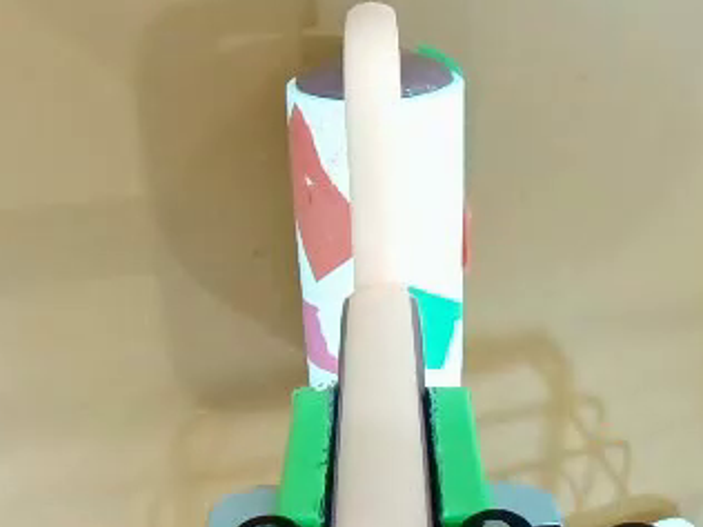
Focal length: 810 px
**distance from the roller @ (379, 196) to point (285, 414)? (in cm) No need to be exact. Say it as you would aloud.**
fourteen centimetres

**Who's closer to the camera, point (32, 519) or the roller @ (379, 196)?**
the roller @ (379, 196)

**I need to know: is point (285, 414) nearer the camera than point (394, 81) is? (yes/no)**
no

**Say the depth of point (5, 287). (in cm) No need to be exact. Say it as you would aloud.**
twenty-two centimetres

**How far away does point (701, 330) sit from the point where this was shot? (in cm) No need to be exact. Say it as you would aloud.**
thirty-two centimetres

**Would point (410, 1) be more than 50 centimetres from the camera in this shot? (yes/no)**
no

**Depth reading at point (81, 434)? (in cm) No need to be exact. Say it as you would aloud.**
twenty-six centimetres

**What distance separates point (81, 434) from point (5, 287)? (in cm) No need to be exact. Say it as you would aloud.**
six centimetres

